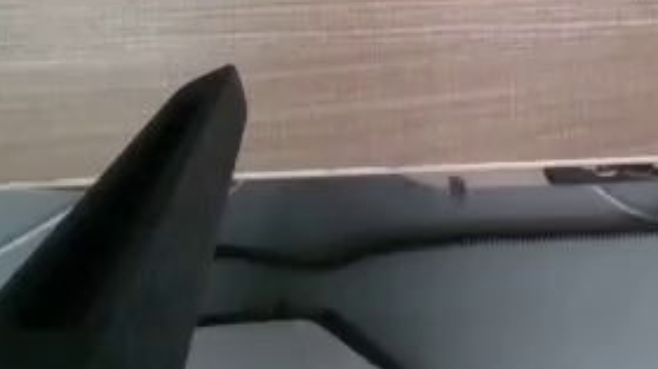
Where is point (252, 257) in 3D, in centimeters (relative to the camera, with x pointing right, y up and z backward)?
(-10.3, -10.2, -115.1)

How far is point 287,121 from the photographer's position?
39.5 centimetres

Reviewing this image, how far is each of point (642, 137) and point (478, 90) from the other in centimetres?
8.6

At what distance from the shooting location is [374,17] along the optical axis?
39.1 cm

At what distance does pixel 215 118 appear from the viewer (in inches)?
4.57

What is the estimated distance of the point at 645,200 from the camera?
41.49 inches

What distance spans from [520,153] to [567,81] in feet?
0.14

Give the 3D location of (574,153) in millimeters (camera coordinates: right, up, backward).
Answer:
(122, 15, -367)

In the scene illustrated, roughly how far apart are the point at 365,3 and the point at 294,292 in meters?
0.78

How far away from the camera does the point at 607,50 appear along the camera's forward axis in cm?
36.6

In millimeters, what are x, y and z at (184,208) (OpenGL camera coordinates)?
(-18, -3, -105)

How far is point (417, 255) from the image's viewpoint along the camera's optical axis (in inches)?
43.71

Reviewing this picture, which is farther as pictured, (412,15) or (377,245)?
(377,245)

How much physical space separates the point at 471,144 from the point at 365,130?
0.176 feet

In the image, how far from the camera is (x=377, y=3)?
0.39 metres

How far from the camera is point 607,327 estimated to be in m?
1.05

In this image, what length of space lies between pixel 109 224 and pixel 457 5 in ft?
1.03

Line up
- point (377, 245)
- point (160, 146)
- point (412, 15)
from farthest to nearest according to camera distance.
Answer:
point (377, 245) → point (412, 15) → point (160, 146)

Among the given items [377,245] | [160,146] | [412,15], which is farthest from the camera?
[377,245]

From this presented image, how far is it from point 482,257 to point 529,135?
0.74m

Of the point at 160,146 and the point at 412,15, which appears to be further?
the point at 412,15

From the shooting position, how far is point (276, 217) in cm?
114.5
